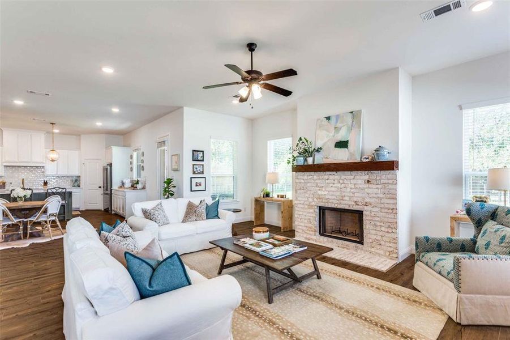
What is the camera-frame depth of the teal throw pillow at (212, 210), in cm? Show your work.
Edge pixels: (216, 199), (216, 218)
Actual span across the view ≈ 37.0 cm
Apparent span = 218 - 199 = 19 px
Focal length ≈ 250 px
Distance = focal length · actual span / apparent span = 250 · 37.0 / 19 = 486.8 cm
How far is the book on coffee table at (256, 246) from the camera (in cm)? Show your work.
Edge pixels: (244, 246), (273, 246)
Actual span across the view ≈ 35.3 cm
Apparent span = 273 - 244 = 29 px
Distance = focal length · actual span / apparent span = 250 · 35.3 / 29 = 304.3 cm
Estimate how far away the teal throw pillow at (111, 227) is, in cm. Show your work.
Edge pixels: (100, 225), (121, 222)
Actual span across the view ≈ 23.0 cm
Apparent span = √((121 - 100)² + (225 - 222)²) = 21 px
Distance = focal length · actual span / apparent span = 250 · 23.0 / 21 = 273.8 cm
